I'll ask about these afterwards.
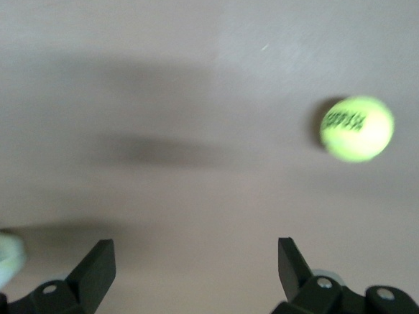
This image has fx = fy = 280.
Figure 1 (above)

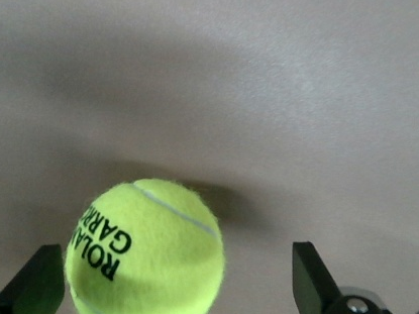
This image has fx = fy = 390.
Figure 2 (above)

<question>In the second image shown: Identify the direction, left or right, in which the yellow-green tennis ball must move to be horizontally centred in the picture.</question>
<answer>right</answer>
